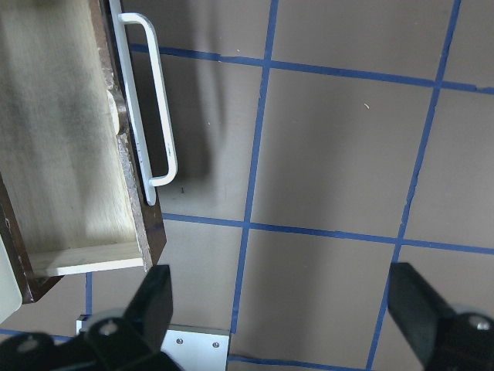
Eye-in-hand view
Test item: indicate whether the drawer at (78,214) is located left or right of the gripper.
I'm going with left.
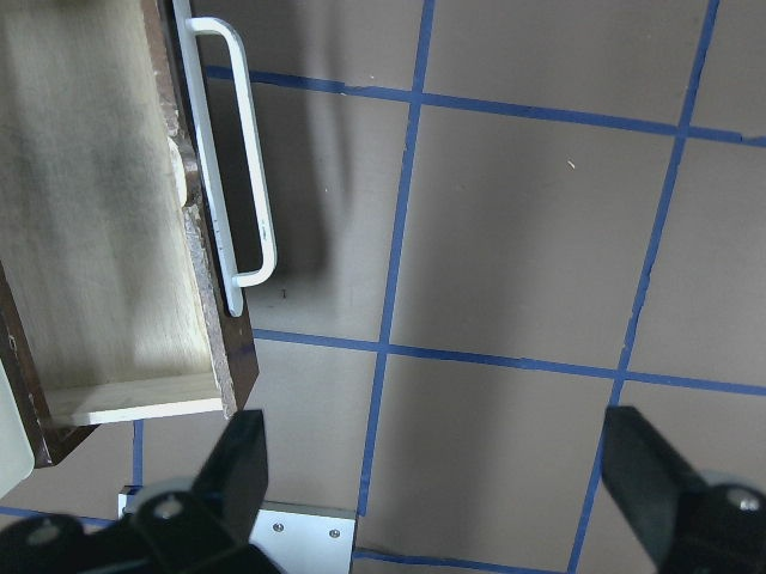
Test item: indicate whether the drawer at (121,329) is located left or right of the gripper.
I'm going with left.
